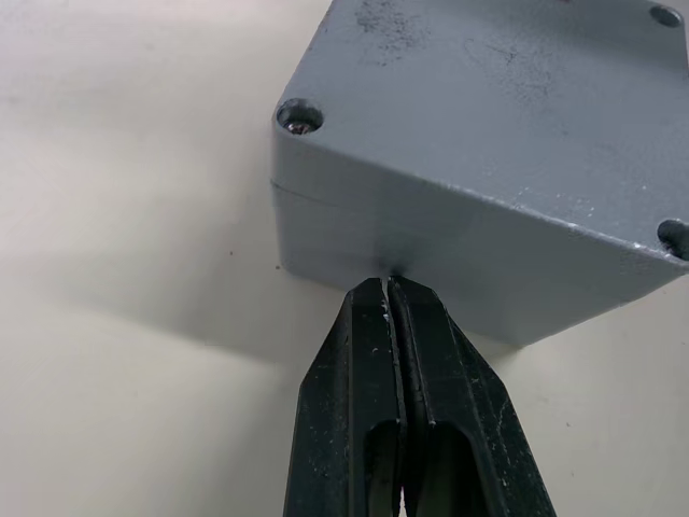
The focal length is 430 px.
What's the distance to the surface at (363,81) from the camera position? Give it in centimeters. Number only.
7.5
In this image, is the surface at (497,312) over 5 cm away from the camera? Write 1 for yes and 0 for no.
1
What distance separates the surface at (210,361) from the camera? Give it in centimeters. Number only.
10.1
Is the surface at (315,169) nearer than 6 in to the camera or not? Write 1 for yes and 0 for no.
1
